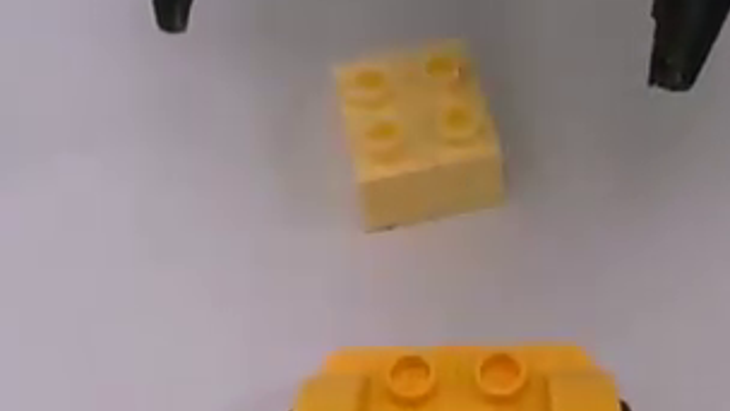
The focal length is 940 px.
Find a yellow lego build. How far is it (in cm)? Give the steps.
Location: (421, 140)
Edges: (403, 52), (438, 215)
Apparent span = √((438 - 403)² + (215 - 52)²) = 167 px
Real span ≈ 3.9 cm
Distance = focal length × real span / apparent span = 940 × 3.9 / 167 = 22.0 cm
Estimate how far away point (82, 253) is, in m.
0.217
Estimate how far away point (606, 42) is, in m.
0.244
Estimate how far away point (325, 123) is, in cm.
23.4
